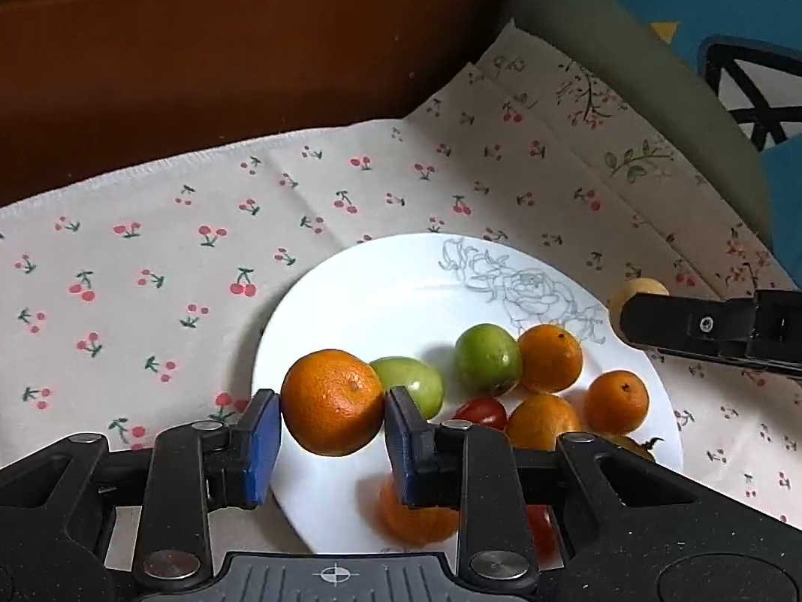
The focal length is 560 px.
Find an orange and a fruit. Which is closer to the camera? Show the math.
Orange: at (333, 403), depth ≈ 14.6 cm
Fruit: at (617, 396), depth ≈ 22.5 cm
Depths: 14.6 < 22.5
Answer: orange
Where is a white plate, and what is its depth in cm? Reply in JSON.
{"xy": [400, 294], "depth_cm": 27.2}
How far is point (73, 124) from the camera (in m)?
0.300
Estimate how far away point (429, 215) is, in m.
0.333
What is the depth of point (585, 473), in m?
0.080
